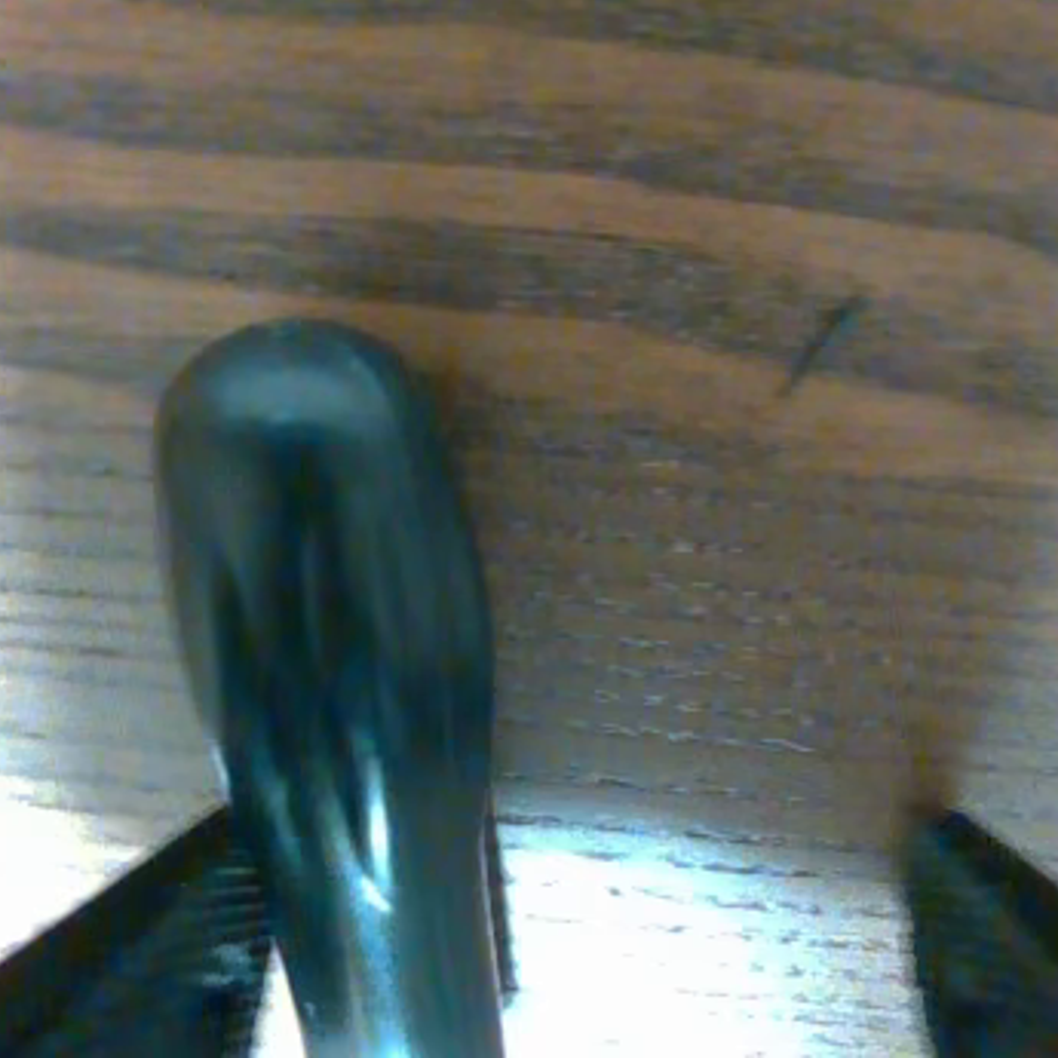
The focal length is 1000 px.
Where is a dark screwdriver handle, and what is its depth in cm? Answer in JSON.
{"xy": [311, 519], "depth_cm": 6.8}
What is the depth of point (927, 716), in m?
0.092
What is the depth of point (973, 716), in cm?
9.2
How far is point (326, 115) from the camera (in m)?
0.076
